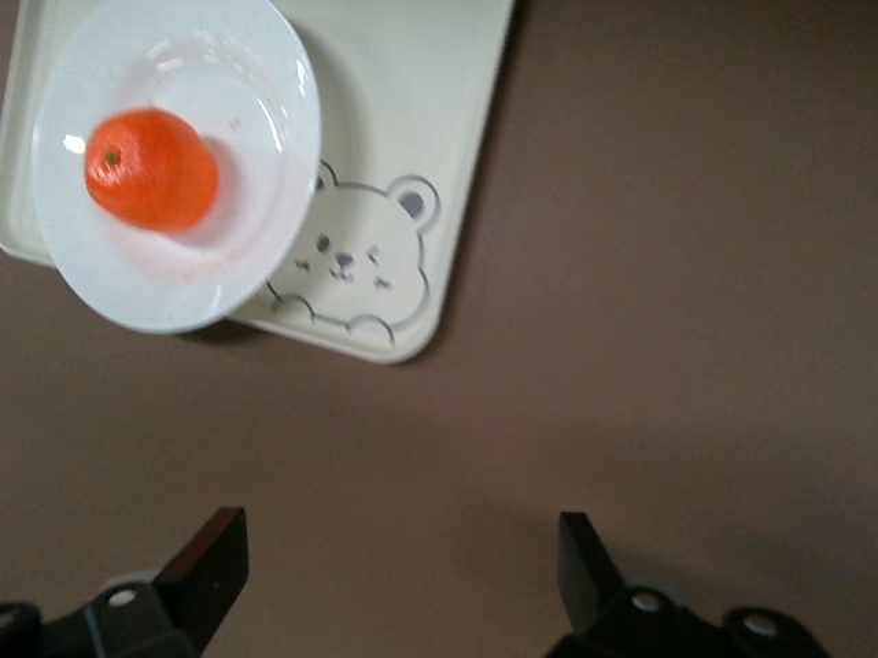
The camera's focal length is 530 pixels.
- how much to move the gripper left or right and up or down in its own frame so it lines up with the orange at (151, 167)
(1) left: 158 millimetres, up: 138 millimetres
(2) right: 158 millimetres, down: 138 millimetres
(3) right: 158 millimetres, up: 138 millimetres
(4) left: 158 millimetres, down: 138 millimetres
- (1) left: 158 millimetres, up: 138 millimetres
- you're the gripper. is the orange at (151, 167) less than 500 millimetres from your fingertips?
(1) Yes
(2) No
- (1) Yes
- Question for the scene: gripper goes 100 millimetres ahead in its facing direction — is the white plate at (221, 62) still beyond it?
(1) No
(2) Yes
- (2) Yes
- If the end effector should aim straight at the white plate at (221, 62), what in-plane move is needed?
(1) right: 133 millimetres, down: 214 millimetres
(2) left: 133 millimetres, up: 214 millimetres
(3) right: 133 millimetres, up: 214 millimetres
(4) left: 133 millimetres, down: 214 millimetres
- (2) left: 133 millimetres, up: 214 millimetres
